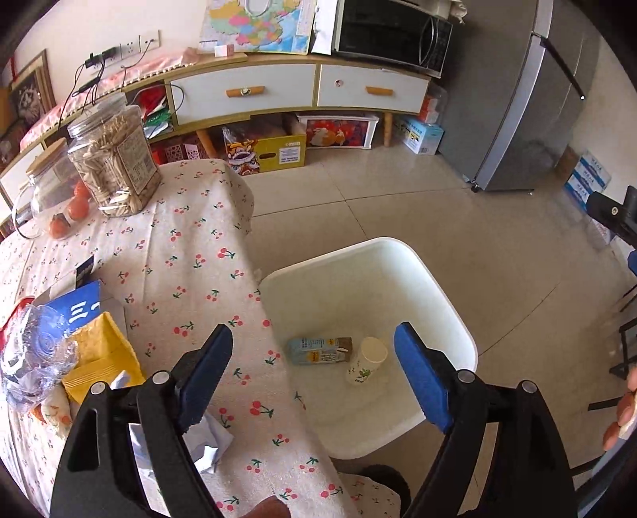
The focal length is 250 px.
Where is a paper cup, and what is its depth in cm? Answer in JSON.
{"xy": [366, 361], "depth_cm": 35.6}
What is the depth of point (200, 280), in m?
0.215
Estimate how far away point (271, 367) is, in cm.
17.8
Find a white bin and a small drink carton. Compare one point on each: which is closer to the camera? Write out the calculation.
White bin: pixel (458, 325), depth ~ 26.0 cm
Small drink carton: pixel (319, 351), depth ~ 43.6 cm
Comparison: 26.0 < 43.6
Answer: white bin
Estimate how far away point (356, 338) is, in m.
0.475
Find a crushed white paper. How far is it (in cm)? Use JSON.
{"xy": [207, 442], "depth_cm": 11.5}
